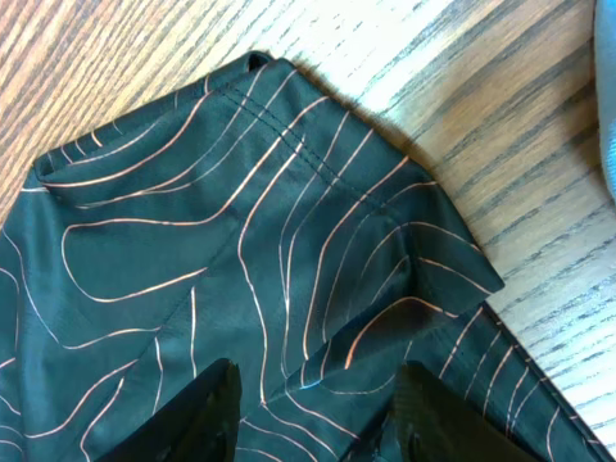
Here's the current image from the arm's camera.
How far is the fabric @ (230, 231) displaced sideways from the gripper fingers? Tell me briefly. Answer: Roughly 0.031 m to the left.
How far does the arm still need to advance before the fingertips are even with the fabric @ (230, 231)? Tell me briefly. Answer: 0.065 m from the fingertips.
What is the vertical displacement of the fabric @ (230, 231) from the gripper axis in the gripper's frame? Tell me briefly. Answer: It's 0.008 m up.
